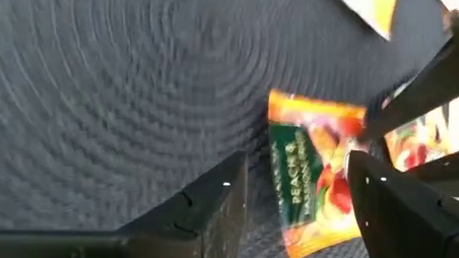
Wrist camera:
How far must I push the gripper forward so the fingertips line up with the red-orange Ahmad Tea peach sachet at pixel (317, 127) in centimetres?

around 4.8cm

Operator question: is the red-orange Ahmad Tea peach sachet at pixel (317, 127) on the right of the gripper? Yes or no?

yes

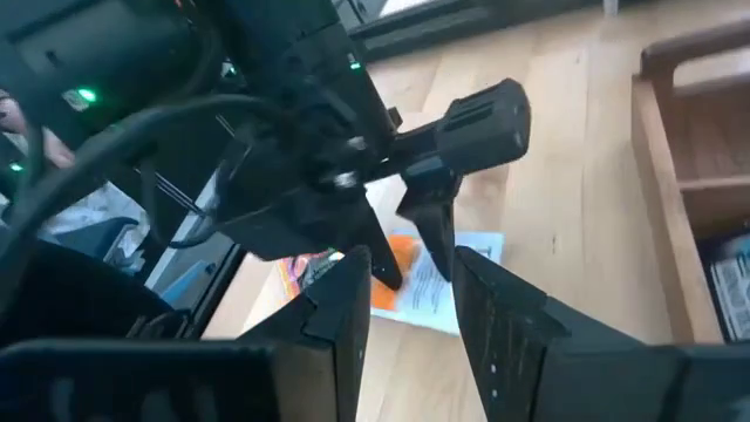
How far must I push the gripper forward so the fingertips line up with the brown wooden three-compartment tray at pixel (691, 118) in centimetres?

around 11.9cm

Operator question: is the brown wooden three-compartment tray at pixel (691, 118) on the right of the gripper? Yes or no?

yes

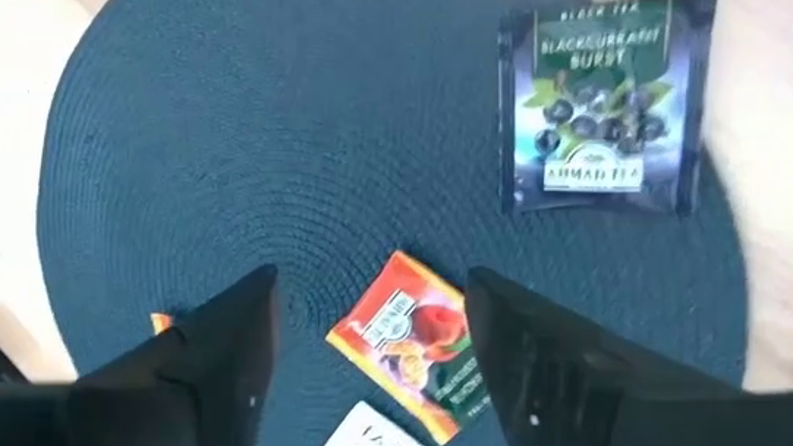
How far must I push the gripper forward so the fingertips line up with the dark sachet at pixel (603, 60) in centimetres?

around 7.8cm

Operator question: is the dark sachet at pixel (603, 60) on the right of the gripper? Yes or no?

yes

